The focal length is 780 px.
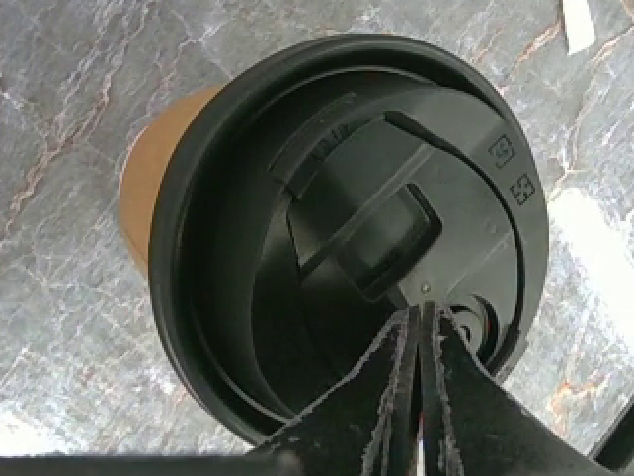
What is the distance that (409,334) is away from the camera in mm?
128

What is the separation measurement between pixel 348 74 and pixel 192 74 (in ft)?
0.305

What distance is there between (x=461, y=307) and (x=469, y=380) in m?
0.055

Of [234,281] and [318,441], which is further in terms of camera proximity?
[234,281]

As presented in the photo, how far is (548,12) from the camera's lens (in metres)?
0.283

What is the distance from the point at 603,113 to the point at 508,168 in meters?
0.173

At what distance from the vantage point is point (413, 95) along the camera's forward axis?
0.461ft

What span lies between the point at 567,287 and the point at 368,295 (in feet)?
0.636

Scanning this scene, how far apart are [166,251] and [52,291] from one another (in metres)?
0.095

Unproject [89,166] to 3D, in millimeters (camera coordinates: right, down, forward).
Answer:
(-61, -19, 221)

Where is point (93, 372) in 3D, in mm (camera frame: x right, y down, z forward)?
(-63, 38, 232)

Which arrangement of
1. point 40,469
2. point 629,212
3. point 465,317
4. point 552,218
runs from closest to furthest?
1. point 40,469
2. point 465,317
3. point 552,218
4. point 629,212

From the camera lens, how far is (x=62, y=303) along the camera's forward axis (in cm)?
22.5

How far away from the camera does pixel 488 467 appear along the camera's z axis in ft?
0.242

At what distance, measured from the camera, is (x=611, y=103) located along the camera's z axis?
1.004ft

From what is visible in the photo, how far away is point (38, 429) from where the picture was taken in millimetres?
228

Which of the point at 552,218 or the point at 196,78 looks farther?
the point at 552,218

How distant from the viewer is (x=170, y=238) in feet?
0.458

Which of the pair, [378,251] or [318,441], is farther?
[378,251]

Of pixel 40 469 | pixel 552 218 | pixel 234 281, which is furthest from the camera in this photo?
pixel 552 218

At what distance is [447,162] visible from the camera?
0.147m

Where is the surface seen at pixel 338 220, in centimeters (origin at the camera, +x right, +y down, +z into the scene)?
(0.4, -0.3, 13.8)

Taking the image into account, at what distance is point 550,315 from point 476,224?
174 mm
